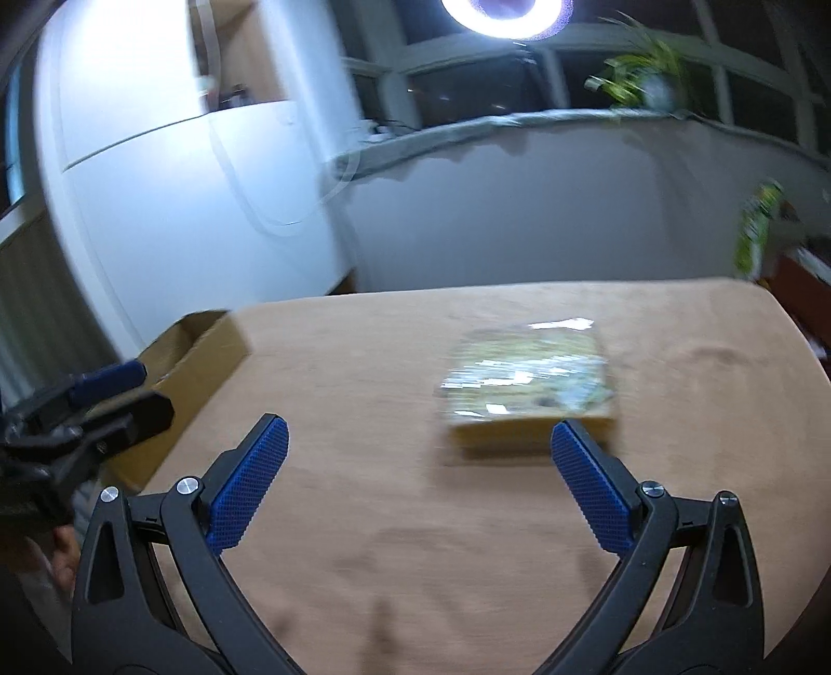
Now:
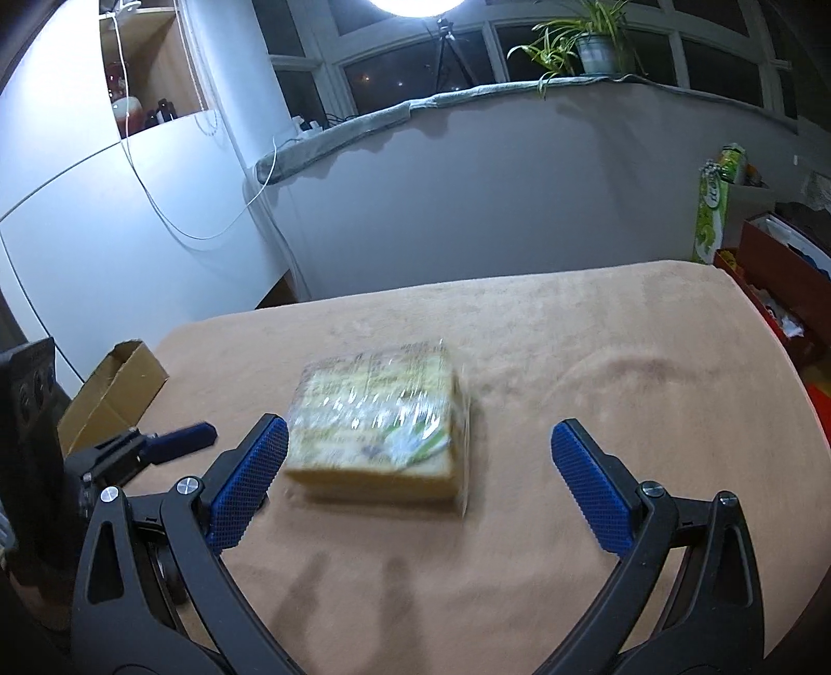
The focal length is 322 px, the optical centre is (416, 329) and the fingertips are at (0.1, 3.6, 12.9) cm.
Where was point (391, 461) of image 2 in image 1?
[568, 407]
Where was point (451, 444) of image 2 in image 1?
[613, 395]
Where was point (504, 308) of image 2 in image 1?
[608, 306]
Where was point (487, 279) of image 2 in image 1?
[587, 283]
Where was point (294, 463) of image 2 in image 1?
[464, 417]
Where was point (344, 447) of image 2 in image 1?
[518, 399]
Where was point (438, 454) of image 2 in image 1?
[605, 402]
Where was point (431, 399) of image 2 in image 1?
[592, 362]
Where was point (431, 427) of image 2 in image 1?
[595, 383]
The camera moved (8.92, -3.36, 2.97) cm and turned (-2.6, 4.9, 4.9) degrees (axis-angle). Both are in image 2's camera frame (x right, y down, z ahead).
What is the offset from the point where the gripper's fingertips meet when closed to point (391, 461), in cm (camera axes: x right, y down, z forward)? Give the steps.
Match in image 1: (568, 407)
Lens distortion: too large to triangulate
Estimated depth ≈ 15.2 cm
Right of the camera ≈ -1.2 cm
Down from the camera ≈ 6.7 cm
From the fingertips = (right, down, depth) - fingertips = (-1.2, 6.7, 15.2) - (0.1, 3.6, 12.9) = (-1.3, 3.1, 2.3) cm
Between the fingers? no
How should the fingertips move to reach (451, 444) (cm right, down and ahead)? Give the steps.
Match in image 1: (613, 395)
Lens distortion: too large to triangulate
Estimated depth ≈ 15.3 cm
Right of the camera ≈ 1.7 cm
Down from the camera ≈ 5.7 cm
From the fingertips = (right, down, depth) - fingertips = (1.7, 5.7, 15.3) - (0.1, 3.6, 12.9) = (1.6, 2.1, 2.4) cm
Between the fingers? no
